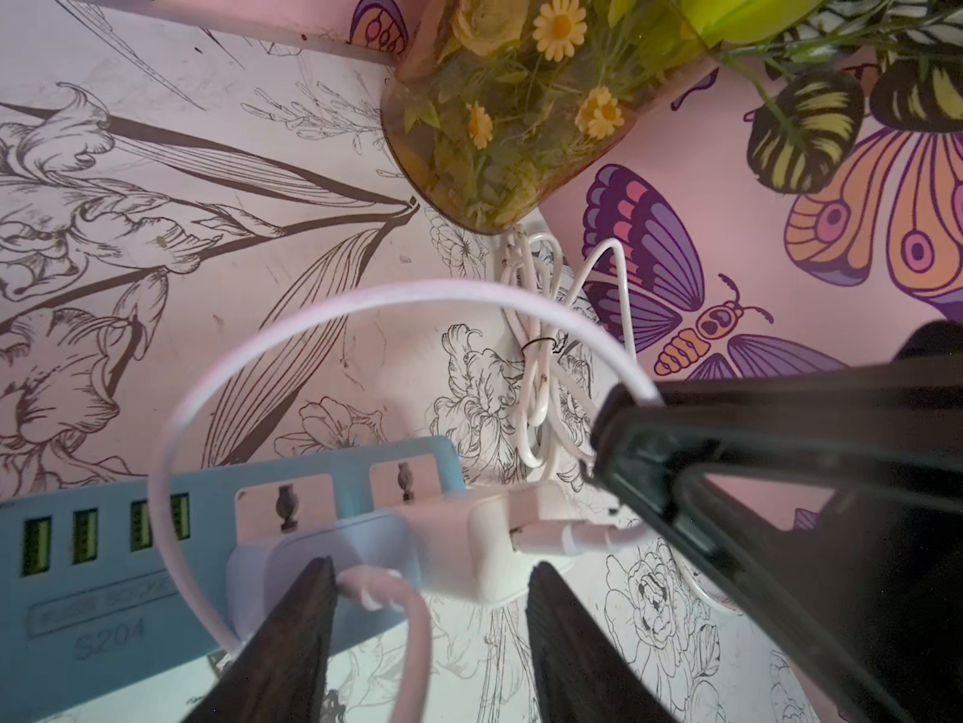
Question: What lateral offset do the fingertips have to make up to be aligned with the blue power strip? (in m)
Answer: 0.093 left

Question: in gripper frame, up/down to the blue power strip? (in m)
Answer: 0.015 down

